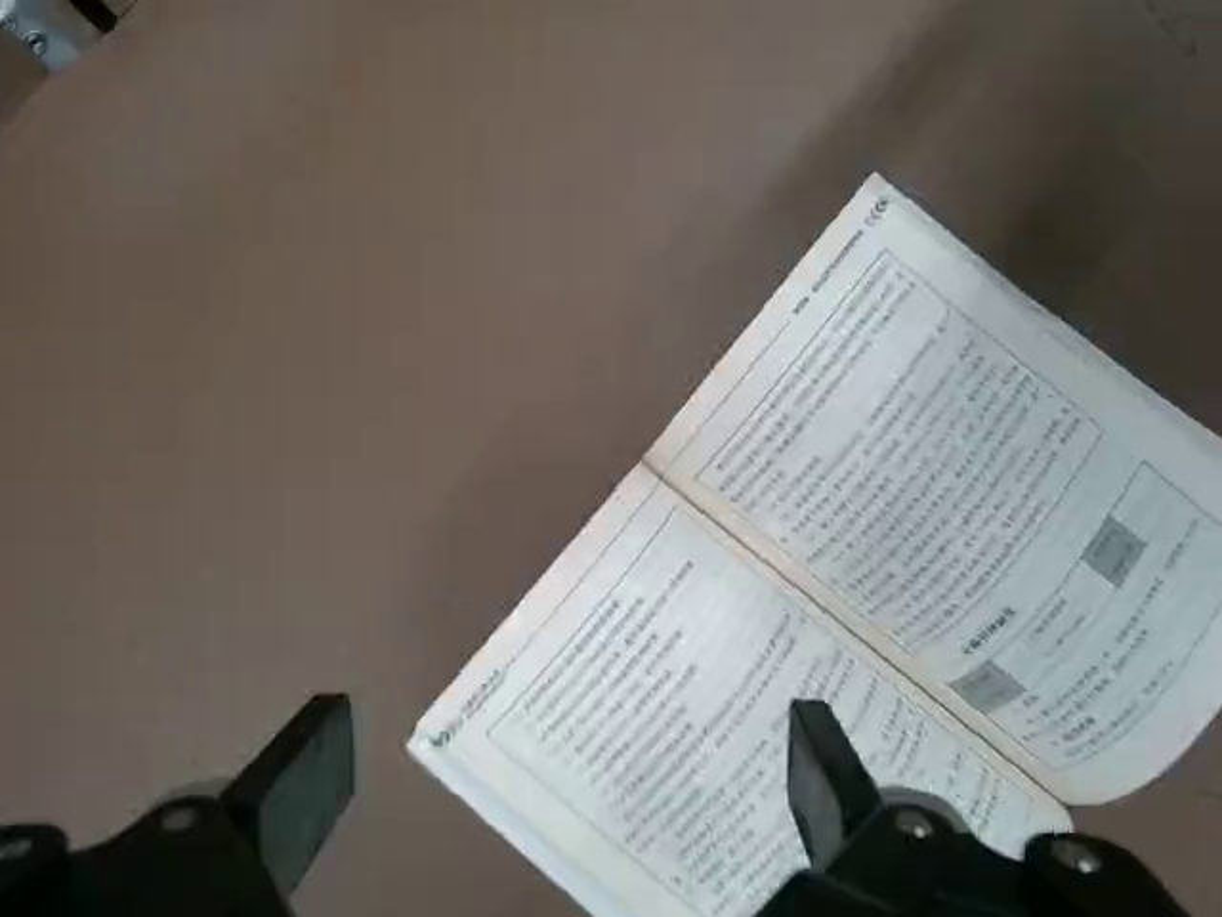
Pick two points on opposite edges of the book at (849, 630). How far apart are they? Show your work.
True span ≈ 23.7 cm
Endpoints: (644, 461), (1066, 810)
Span in pixels = sqrt((1066 - 644)^2 + (810 - 461)^2) = 548 px
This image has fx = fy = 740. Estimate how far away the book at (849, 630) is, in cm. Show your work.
Distance from the camera = focal length * true span / span in pixels = 740 * 23.7 / 548 = 32.0 cm
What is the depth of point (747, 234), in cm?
34.2
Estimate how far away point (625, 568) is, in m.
0.290
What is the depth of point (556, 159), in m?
0.343
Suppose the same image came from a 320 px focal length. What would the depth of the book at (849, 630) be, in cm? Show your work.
Distance from the camera = focal length * true span / span in pixels = 320 * 23.7 / 548 = 13.8 cm
